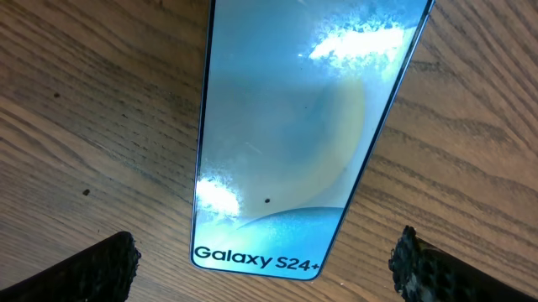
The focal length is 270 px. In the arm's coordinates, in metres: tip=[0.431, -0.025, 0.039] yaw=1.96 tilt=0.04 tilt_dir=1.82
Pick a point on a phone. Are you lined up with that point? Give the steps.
Phone: pixel (308, 57)
Going straight down, the gripper lands at: (265, 192)
Offset right in the picture ~ 0.016 m
Offset up in the picture ~ 0.059 m
Picture right, in the arm's axes = (cos(yaw), sin(yaw)) = (cos(1.96), sin(1.96)) = (-0.379, 0.925)
Picture up, in the arm's axes = (-sin(yaw), cos(yaw)) = (-0.925, -0.379)
Move = offset right * picture right + offset up * picture up = 0.016 * (-0.379, 0.925) + 0.059 * (-0.925, -0.379) = (-0.061, -0.008) m
New position = tip + move = (0.431, -0.025) + (-0.061, -0.008) = (0.370, -0.033) m
Distance to move = sqrt((-0.061)**2 + (-0.008)**2) = 0.062 m
Lined up (within 0.02 m)? 0.062 >= 0.02, so no
